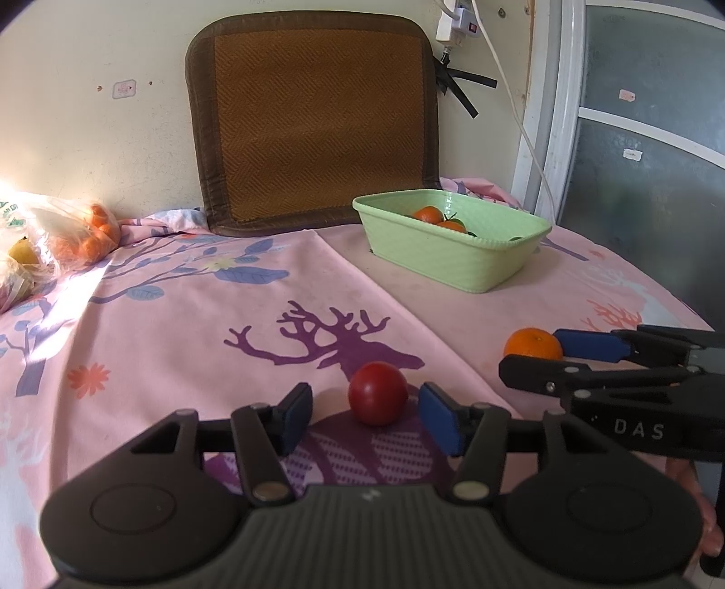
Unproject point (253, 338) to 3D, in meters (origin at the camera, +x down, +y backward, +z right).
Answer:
(0.017, -0.205, -0.075)

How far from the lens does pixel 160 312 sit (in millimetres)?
218

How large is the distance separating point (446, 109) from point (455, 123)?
0.034 m

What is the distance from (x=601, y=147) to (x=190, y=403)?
72.9cm

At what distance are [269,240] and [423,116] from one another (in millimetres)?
336

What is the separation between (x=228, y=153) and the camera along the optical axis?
392 mm

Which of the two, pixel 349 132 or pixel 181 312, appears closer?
pixel 181 312

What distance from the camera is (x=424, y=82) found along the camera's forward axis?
45.1 centimetres

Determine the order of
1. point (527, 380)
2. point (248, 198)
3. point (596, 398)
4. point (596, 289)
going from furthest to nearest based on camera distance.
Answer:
1. point (248, 198)
2. point (596, 289)
3. point (527, 380)
4. point (596, 398)

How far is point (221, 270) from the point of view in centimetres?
28.3

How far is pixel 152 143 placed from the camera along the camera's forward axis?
0.342 metres

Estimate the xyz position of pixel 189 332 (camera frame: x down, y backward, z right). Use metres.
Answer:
(0.014, -0.202, -0.121)

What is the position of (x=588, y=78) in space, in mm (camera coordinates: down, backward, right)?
(-463, -442, 432)

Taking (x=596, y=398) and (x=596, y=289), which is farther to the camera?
(x=596, y=289)

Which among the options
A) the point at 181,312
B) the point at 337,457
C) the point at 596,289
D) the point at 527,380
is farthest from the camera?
the point at 596,289

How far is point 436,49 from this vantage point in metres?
0.438

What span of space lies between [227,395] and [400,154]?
468 millimetres

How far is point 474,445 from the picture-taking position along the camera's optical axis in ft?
0.255

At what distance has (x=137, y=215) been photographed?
38.0 centimetres

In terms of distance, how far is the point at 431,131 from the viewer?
505 millimetres

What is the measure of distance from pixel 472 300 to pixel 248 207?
337 millimetres

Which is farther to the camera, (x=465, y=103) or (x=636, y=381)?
(x=465, y=103)

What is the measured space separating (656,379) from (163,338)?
0.273 metres
